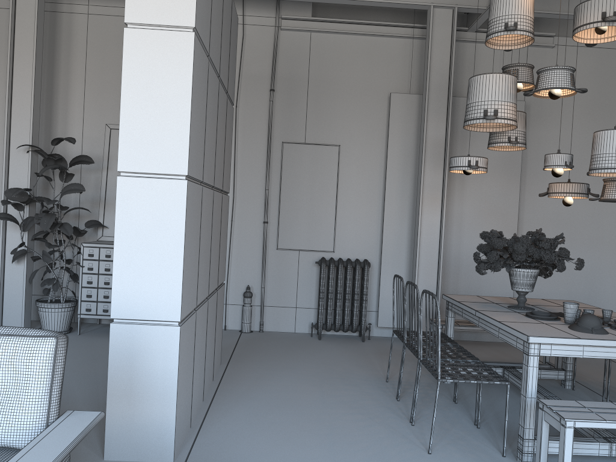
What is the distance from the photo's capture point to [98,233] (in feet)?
20.9

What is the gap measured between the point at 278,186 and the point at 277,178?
0.33 feet

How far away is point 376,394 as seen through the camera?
4.41m

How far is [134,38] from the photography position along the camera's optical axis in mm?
2945

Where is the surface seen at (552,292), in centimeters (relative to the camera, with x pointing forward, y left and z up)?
(674, -309, -77)

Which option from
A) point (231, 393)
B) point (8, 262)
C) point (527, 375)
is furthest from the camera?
point (8, 262)

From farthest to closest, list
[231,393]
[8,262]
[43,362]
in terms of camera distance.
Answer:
[8,262] > [231,393] > [43,362]

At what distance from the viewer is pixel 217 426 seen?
3.56m

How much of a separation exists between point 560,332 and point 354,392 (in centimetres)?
177

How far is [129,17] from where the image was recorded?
294cm

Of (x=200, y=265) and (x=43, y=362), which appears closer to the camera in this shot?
(x=43, y=362)

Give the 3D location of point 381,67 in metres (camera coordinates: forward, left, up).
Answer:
(6.61, -0.91, 2.03)

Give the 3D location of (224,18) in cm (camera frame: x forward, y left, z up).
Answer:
(408, 64, 162)

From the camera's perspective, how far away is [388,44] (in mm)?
6608

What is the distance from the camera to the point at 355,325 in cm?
632

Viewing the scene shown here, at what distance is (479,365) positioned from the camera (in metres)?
3.69

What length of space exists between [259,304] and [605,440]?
4.16m

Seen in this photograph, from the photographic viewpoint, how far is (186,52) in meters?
2.96

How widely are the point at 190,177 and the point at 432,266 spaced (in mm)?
3702

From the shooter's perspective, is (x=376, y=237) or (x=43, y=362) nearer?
(x=43, y=362)

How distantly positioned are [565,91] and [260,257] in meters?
3.90

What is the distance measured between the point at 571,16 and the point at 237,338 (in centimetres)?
526
